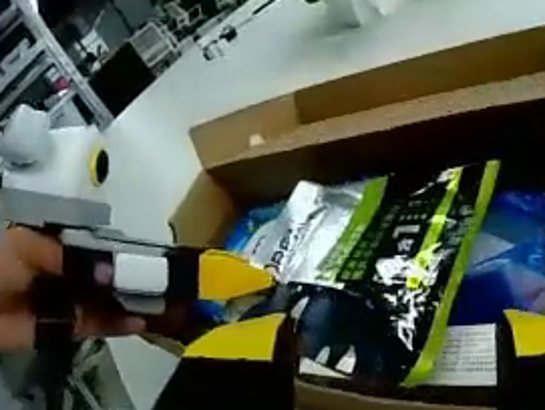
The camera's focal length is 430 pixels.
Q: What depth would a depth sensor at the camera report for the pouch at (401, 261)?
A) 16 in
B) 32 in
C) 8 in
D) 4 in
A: C
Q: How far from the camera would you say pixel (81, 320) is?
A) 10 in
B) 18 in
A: A
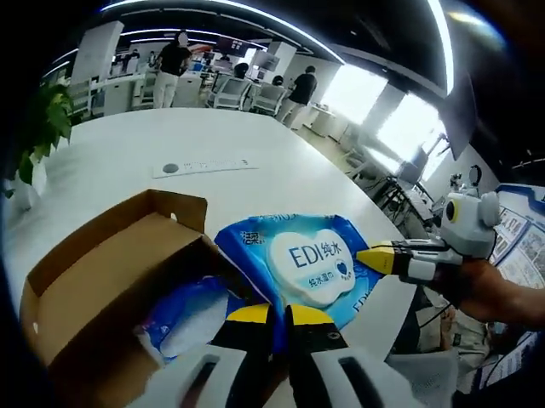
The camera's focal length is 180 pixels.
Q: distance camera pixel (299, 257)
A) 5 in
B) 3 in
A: A
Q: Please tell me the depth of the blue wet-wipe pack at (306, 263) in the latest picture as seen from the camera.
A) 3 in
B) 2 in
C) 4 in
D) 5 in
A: D
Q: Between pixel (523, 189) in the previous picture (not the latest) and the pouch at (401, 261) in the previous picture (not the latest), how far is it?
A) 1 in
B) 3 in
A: B
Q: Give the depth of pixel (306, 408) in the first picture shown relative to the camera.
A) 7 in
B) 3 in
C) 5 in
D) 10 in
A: D
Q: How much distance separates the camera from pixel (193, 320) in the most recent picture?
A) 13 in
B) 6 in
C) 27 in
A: B
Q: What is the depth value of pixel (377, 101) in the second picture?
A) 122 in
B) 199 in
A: A
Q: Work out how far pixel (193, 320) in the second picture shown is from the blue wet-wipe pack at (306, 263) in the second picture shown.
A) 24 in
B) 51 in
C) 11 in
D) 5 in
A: D
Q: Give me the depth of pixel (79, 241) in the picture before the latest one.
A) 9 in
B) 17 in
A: A
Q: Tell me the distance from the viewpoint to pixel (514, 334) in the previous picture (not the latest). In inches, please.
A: 3 in
